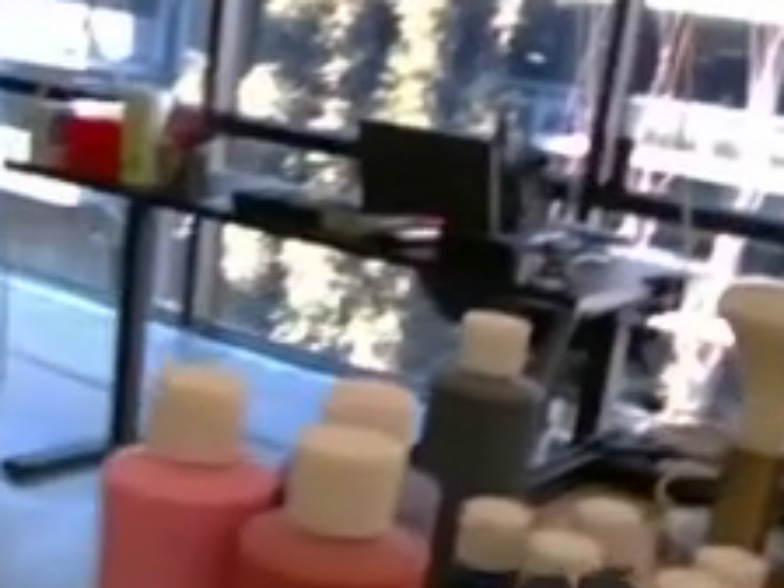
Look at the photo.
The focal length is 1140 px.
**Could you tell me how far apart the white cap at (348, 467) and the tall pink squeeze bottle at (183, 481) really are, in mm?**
Just about 53 millimeters.

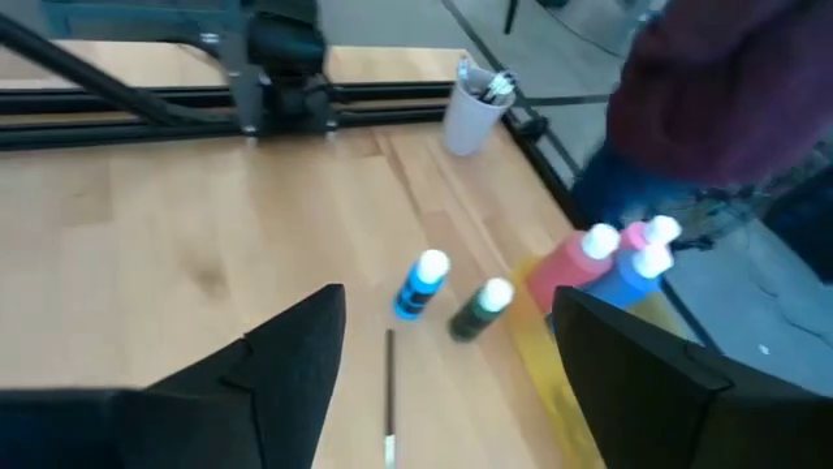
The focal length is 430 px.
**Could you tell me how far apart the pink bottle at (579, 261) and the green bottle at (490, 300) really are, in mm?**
Just about 94 millimeters.

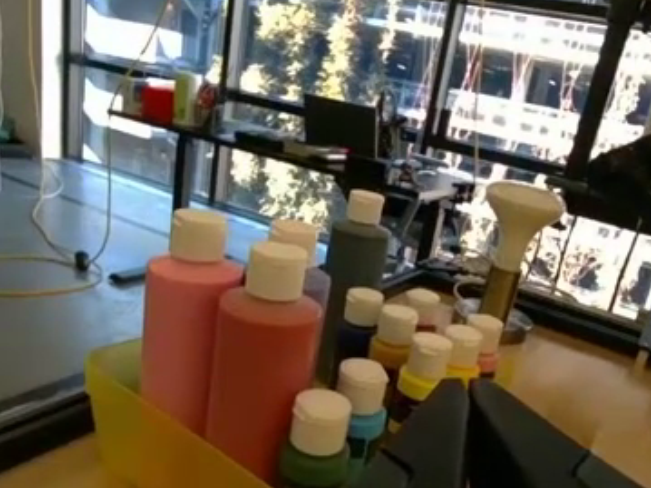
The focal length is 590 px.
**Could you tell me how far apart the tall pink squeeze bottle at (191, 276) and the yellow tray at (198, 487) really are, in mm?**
Just about 109 millimeters.

